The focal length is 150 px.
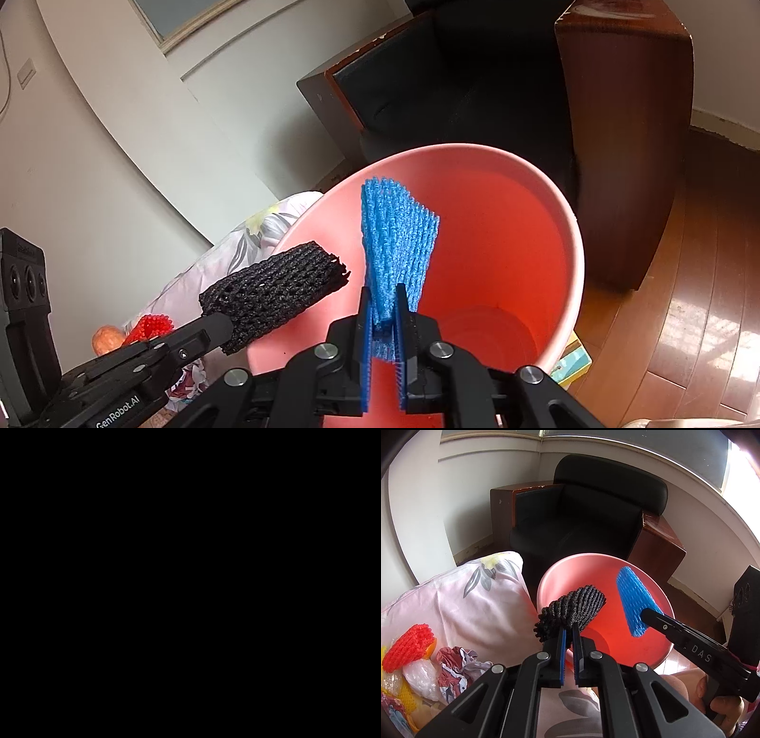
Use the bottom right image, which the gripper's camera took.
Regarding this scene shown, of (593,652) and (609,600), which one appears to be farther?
(609,600)

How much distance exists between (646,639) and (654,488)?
92.2 cm

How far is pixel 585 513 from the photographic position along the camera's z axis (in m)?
0.837

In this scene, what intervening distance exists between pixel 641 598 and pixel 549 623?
0.115 meters

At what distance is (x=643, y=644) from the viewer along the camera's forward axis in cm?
22.4

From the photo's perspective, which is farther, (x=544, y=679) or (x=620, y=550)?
(x=620, y=550)

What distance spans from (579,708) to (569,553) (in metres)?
0.522

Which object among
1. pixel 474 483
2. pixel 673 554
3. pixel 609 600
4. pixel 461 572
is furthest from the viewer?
pixel 474 483

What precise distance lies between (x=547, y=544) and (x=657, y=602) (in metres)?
0.479

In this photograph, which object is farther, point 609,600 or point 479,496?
point 479,496

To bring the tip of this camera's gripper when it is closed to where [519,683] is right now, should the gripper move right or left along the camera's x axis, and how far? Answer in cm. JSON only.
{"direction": "left", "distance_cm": 2.2}

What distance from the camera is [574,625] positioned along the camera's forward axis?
0.383 feet

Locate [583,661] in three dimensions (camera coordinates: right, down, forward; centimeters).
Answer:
(0.8, 3.9, 7.4)

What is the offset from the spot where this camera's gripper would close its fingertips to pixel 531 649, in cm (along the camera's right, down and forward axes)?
(-4.5, 3.5, 3.2)

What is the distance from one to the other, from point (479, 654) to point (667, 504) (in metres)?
1.257

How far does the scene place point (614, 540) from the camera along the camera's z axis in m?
0.702

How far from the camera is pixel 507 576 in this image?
23.0cm

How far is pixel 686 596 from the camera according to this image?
3.652 ft

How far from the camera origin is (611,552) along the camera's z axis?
2.008 ft

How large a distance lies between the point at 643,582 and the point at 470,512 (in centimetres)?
115.3

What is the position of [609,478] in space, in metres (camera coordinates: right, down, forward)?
(0.262, -0.727, 0.713)

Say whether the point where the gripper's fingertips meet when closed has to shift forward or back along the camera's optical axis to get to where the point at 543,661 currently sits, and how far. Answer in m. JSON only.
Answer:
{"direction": "back", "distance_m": 0.060}

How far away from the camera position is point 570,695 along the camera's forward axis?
0.433 ft

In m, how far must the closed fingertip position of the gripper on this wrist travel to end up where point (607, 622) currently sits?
0.272

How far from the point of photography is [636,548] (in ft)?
1.450

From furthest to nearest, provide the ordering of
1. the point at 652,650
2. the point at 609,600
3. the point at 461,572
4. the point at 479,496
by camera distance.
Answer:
the point at 479,496 > the point at 609,600 > the point at 461,572 > the point at 652,650

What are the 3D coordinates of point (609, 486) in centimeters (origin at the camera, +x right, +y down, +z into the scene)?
(25.9, -66.9, 73.8)
